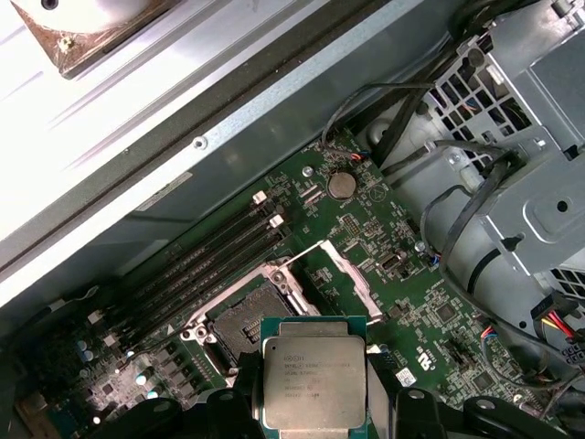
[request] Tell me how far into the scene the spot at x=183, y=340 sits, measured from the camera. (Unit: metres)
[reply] 0.273 metres
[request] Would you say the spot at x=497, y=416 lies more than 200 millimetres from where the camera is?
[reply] no
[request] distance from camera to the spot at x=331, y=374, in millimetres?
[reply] 145 millimetres
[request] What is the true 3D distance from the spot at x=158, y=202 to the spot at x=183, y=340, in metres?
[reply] 0.143 metres
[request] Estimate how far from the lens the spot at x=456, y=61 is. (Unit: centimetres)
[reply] 21.9 centimetres
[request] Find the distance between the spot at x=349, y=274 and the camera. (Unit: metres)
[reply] 0.271 metres
